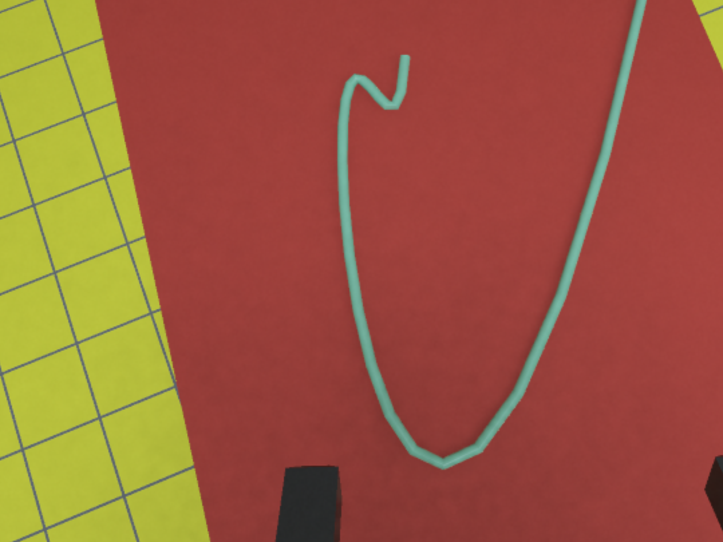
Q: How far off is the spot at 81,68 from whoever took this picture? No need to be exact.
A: About 27 cm
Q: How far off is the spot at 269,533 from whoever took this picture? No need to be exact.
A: About 23 cm
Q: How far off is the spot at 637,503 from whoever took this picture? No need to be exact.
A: About 22 cm
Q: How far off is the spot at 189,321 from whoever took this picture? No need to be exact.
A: About 24 cm
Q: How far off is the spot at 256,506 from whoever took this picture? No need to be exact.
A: About 23 cm
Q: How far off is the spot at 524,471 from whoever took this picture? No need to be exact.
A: About 23 cm
